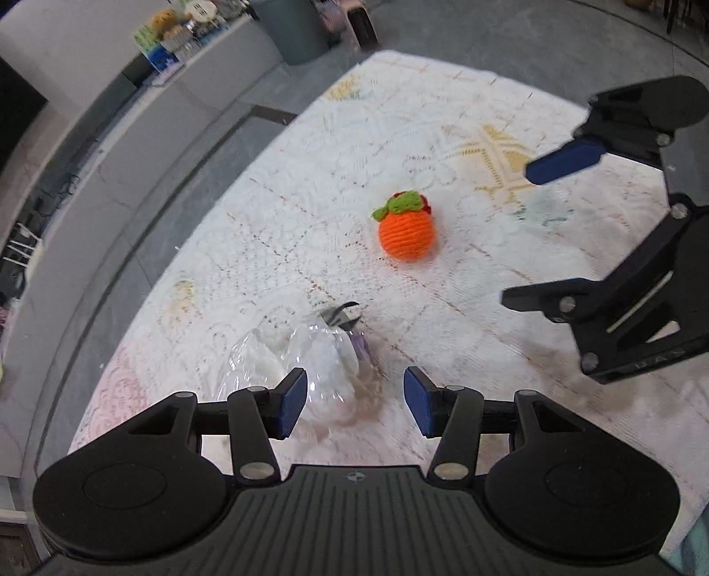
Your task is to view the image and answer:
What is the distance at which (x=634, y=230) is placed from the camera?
0.559 feet

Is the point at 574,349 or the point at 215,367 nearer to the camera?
the point at 574,349

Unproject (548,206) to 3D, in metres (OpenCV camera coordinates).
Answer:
(0.134, -0.065, 0.200)

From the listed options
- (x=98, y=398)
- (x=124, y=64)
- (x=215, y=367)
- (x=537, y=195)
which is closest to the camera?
(x=537, y=195)

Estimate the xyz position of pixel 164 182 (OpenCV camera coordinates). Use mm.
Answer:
(-823, -493, 1165)

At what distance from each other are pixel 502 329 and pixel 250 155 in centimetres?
106.1

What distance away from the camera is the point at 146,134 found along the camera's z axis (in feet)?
3.339

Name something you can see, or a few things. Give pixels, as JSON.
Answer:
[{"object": "plastic-wrapped soft toy", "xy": [309, 359]}]

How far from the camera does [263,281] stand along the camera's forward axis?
0.862 ft

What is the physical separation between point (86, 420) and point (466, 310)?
0.455m

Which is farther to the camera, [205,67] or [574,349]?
[205,67]

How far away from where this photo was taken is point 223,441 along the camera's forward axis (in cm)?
21.3

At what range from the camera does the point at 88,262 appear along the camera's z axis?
1.096m

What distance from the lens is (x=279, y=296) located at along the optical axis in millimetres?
252

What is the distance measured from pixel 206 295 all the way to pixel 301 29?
1331mm

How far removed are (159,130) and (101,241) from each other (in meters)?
0.537

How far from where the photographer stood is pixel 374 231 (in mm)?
242

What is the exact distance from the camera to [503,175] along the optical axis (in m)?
0.221
